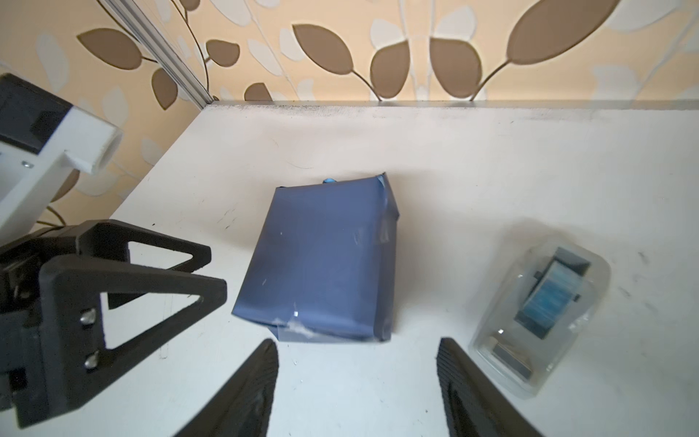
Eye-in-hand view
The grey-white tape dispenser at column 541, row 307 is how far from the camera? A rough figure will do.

7 in

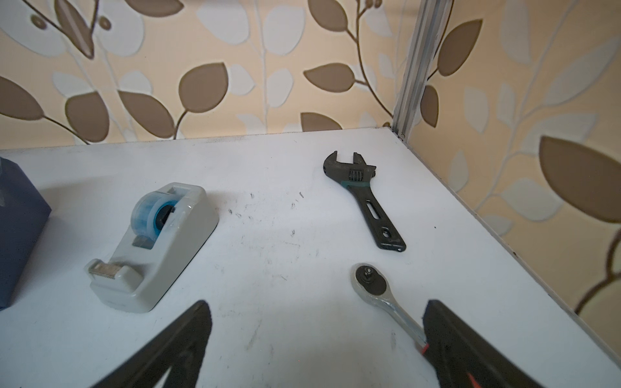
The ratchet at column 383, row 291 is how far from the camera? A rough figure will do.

8 in

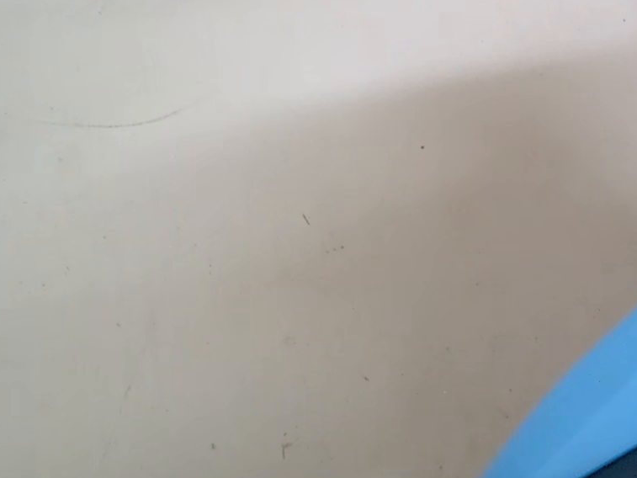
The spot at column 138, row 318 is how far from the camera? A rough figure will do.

11 in

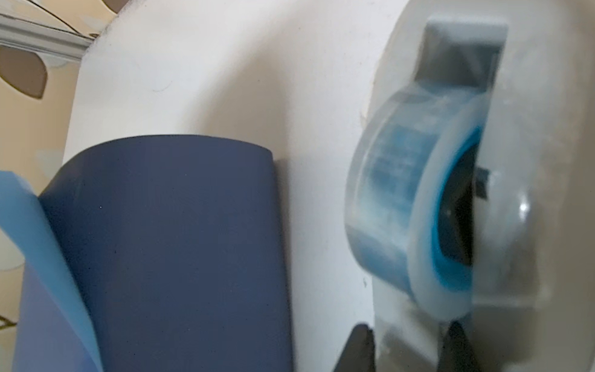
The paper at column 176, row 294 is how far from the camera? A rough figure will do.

7 in

